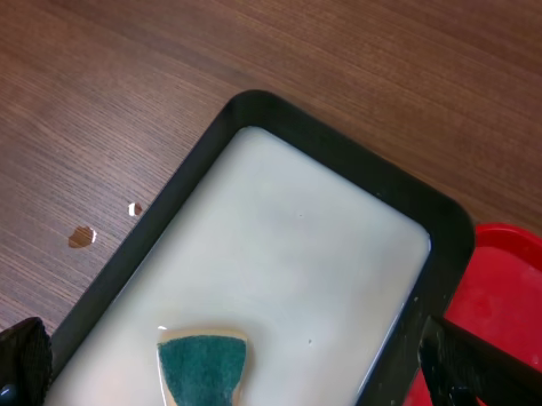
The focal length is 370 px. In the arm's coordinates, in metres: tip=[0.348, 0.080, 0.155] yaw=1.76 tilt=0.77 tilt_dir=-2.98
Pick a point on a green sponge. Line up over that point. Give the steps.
Green sponge: pixel (204, 368)
Spot straight below the gripper: (225, 330)
Gap right in the picture ≈ -0.014 m
Gap up in the picture ≈ -0.024 m
Picture right, in the arm's axes = (cos(yaw), sin(yaw)) = (cos(1.76), sin(1.76)) = (-0.188, 0.982)
Picture up, in the arm's axes = (-sin(yaw), cos(yaw)) = (-0.982, -0.188)
Move = gap right × picture right + gap up × picture up = -0.014 × (-0.188, 0.982) + (-0.024) × (-0.982, -0.188) = (0.026, -0.009) m
Target = tip + move = (0.348, 0.080) + (0.026, -0.009) = (0.374, 0.071) m
Length of the move = √(0.026² + (-0.009)²) = 0.028 m
Lined up to begin with (within 0.02 m)? 0.028 ≥ 0.02, so no
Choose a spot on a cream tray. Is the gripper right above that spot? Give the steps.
Cream tray: pixel (327, 132)
Spot straight below the gripper: (225, 330)
Gap right in the picture ≈ 0.067 m
Gap up in the picture ≈ 0.131 m
Picture right, in the arm's axes = (cos(yaw), sin(yaw)) = (cos(1.76), sin(1.76)) = (-0.188, 0.982)
Picture up, in the arm's axes = (-sin(yaw), cos(yaw)) = (-0.982, -0.188)
Move = gap right × picture right + gap up × picture up = 0.067 × (-0.188, 0.982) + 0.131 × (-0.982, -0.188) = (-0.141, 0.041) m
Target = tip + move = (0.348, 0.080) + (-0.141, 0.041) = (0.207, 0.121) m
Length of the move = √((-0.141)² + 0.041²) = 0.147 m
Lined up (within 0.02 m)? 0.147 ≥ 0.02, so no
